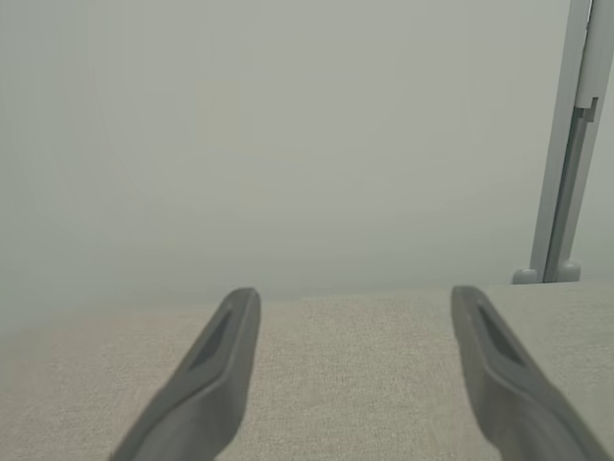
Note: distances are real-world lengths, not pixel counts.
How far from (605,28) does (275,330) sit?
61.4cm

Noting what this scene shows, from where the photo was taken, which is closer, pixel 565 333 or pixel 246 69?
pixel 565 333

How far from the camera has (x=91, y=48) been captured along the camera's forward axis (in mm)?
644

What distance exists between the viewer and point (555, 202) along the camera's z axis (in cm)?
71.9

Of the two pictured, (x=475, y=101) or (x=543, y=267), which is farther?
(x=543, y=267)

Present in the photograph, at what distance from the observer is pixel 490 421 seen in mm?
81

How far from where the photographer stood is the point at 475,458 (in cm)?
26.1

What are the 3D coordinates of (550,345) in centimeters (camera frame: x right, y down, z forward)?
(19.1, 9.0, 35.2)

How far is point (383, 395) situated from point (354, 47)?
0.479 m

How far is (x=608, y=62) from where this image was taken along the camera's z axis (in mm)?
645

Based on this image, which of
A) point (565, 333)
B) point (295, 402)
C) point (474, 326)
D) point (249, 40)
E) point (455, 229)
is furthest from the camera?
point (455, 229)

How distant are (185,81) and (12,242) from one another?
34.6 cm

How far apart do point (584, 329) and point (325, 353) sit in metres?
0.216

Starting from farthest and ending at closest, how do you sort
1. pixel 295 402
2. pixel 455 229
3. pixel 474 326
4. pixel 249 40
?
pixel 455 229 → pixel 249 40 → pixel 295 402 → pixel 474 326

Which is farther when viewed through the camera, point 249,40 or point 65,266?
point 65,266

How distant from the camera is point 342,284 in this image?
29.67 inches

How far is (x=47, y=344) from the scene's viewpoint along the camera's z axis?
44.0 cm

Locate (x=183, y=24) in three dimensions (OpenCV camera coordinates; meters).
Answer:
(-0.151, -0.256, 0.634)

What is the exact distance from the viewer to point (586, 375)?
1.030 ft

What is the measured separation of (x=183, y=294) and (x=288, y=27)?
41.5 cm

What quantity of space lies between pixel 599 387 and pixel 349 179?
0.462 meters

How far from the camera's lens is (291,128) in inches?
26.72

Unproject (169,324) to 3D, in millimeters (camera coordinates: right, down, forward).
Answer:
(-122, 85, 444)
